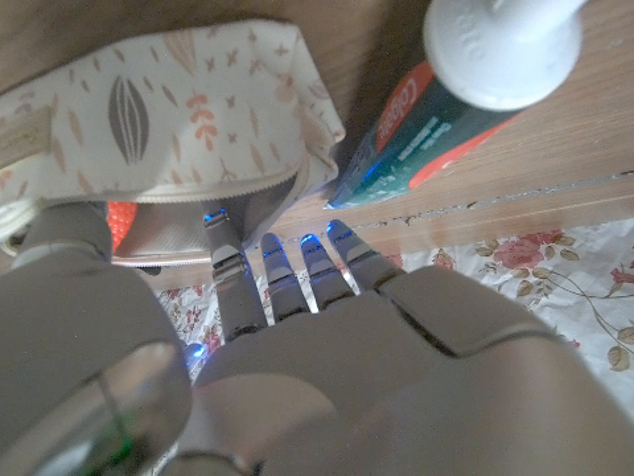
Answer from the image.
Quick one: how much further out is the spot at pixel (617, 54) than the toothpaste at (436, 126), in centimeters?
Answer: About 3.9 cm
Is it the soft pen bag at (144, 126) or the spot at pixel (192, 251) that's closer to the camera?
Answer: The soft pen bag at (144, 126)
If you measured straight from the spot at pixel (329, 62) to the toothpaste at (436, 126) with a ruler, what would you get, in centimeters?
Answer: About 4.3 cm
